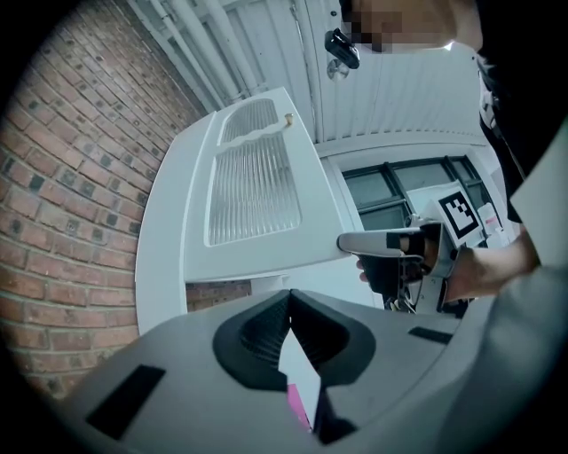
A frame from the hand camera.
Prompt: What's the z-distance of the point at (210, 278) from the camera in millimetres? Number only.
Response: 197

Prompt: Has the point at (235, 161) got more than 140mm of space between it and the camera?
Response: yes

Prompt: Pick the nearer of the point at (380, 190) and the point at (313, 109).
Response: point at (313, 109)

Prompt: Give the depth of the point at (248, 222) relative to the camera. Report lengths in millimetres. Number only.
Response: 215

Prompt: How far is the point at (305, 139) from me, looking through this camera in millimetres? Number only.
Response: 236

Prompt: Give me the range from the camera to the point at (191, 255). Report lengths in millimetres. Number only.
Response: 216

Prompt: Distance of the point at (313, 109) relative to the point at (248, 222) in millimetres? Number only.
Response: 1790

